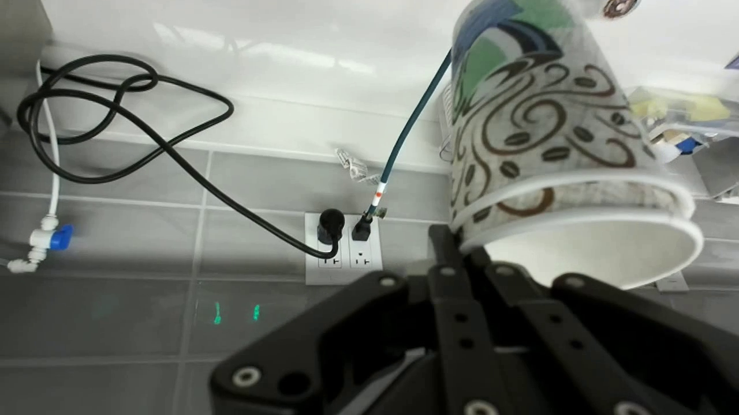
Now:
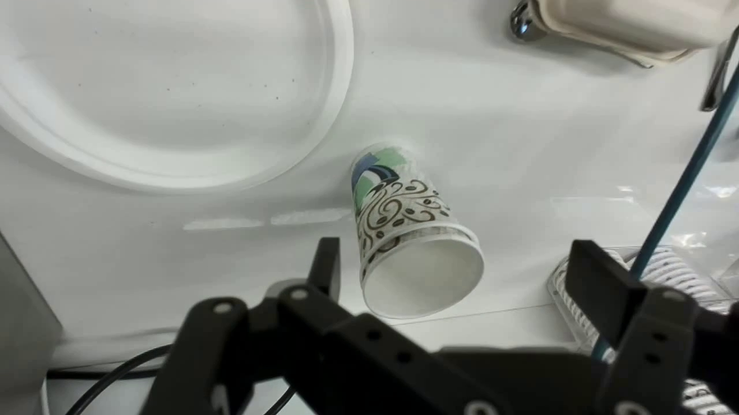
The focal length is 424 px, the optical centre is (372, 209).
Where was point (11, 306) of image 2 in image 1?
out of view
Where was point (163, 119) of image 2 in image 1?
out of view
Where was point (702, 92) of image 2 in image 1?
out of view
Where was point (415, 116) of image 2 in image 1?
out of view
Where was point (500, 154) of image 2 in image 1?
out of view
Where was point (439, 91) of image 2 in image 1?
out of view
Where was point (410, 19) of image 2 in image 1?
out of view
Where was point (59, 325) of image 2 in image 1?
[50, 25]
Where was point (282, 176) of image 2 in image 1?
out of view
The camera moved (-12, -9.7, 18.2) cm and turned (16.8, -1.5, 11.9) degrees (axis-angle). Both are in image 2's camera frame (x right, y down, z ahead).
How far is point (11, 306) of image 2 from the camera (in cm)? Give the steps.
In image 1: out of view, so can't triangulate
Estimated depth ~ 35.8 cm
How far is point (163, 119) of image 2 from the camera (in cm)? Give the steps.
In image 1: out of view, so can't triangulate
Estimated depth ~ 29.4 cm
